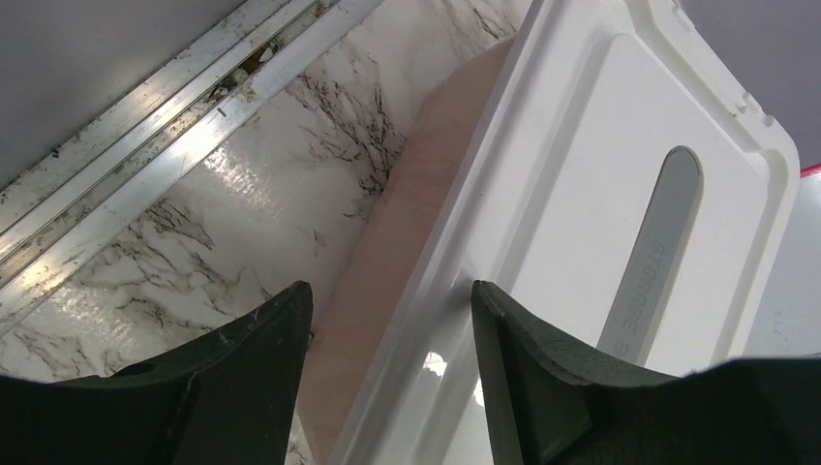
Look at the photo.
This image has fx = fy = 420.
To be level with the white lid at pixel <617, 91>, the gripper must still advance 8.7 centimetres.
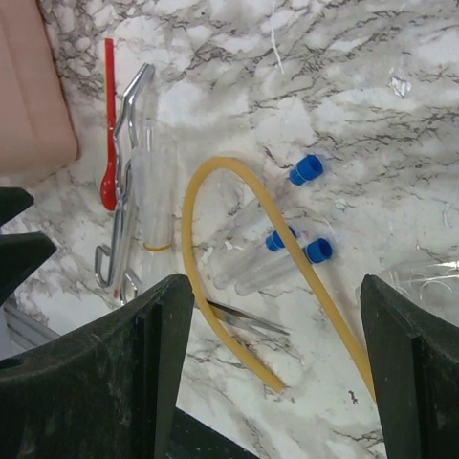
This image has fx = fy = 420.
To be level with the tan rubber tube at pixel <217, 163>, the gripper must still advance 13.0 centimetres.
